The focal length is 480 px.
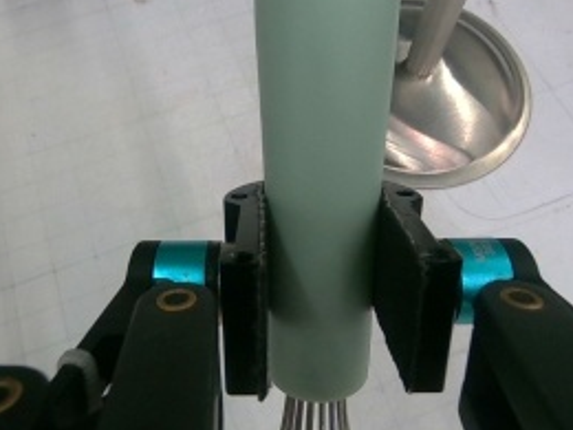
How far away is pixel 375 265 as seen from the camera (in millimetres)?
98

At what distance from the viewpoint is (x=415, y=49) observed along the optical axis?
0.280 metres

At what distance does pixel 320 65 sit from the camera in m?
0.074

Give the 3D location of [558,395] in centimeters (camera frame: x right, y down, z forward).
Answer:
(2.9, 1.9, 5.3)

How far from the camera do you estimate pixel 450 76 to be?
0.980 feet

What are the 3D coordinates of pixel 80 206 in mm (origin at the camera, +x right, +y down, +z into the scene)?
(-120, -5, 273)

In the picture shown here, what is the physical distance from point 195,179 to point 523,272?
222 mm

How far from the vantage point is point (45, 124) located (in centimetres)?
29.4

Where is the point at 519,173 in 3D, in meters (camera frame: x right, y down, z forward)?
(0.135, -0.025, 0.283)

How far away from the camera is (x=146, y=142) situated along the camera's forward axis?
0.949ft

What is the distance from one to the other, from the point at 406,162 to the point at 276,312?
200 millimetres

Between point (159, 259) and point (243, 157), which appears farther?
point (243, 157)

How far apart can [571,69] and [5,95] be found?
0.367m

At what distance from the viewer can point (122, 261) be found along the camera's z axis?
0.261m

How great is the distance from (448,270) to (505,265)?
0.051 ft

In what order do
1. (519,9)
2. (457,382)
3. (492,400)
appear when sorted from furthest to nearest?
1. (519,9)
2. (457,382)
3. (492,400)

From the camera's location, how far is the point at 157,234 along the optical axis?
0.875 feet

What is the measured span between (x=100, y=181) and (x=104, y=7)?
0.457 ft

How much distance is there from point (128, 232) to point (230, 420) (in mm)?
114

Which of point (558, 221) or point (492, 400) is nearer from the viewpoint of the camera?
point (492, 400)

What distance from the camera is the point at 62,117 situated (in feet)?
0.971

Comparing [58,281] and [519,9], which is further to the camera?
[519,9]

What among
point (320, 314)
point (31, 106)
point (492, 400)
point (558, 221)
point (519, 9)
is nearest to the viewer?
point (492, 400)
